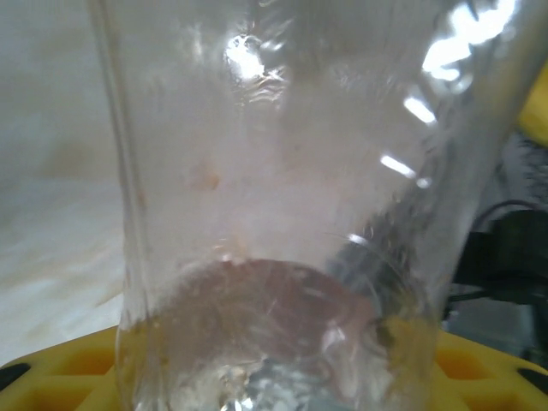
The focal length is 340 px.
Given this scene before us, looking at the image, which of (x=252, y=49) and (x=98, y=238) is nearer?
(x=98, y=238)

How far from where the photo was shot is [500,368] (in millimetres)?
63

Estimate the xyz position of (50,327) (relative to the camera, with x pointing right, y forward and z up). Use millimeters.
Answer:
(-116, 177, -63)

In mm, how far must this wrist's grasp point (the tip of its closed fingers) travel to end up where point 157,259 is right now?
138

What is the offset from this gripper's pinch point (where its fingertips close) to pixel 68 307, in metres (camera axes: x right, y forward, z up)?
(-0.110, 0.089, -0.020)

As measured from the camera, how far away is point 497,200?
0.593 m

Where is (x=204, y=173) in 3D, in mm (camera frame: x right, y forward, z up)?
(-44, 233, 24)

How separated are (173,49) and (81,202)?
0.388 ft

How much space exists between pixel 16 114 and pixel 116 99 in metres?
0.053

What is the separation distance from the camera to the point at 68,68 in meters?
0.188

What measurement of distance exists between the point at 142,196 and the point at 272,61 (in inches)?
5.47

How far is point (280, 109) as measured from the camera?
25.3cm

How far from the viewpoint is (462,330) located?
49.7 centimetres

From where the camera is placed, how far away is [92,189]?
0.633ft

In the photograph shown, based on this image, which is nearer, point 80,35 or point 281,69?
point 80,35

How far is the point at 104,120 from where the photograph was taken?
198 mm

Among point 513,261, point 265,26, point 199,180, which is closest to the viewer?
point 199,180

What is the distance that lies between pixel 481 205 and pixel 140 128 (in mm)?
546

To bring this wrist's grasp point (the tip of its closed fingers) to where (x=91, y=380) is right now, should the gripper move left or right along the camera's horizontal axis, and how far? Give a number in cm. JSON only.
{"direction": "left", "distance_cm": 3.2}

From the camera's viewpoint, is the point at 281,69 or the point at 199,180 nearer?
the point at 199,180

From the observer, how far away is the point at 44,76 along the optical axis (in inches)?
7.09

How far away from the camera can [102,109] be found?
19.8 cm

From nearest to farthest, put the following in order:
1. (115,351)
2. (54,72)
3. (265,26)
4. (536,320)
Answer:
(115,351) < (54,72) < (265,26) < (536,320)

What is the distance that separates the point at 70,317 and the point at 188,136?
0.130 meters

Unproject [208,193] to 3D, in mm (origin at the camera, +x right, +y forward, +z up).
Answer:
(-41, 231, 10)

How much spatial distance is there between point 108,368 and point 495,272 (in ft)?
1.194

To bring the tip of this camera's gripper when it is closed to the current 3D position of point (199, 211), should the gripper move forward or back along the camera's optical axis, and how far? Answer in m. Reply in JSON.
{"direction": "forward", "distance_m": 0.132}
